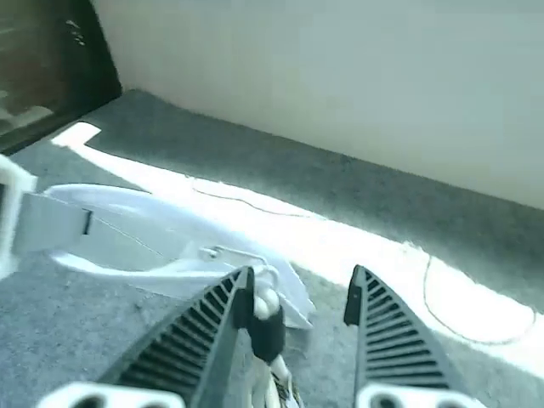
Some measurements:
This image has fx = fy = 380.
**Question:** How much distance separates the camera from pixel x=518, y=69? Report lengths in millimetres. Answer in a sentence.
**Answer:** From where the picture was taken, pixel x=518, y=69 is about 350 mm away.

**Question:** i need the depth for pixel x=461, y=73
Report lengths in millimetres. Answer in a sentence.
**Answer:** The depth of pixel x=461, y=73 is 379 mm.

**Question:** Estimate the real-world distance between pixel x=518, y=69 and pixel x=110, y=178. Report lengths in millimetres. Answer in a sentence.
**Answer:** The real-world distance between pixel x=518, y=69 and pixel x=110, y=178 is approximately 496 mm.

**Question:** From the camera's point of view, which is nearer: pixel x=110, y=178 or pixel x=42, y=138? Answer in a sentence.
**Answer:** Comparing how far pixel x=110, y=178 and pixel x=42, y=138 are from the camera, the nearer is pixel x=110, y=178.

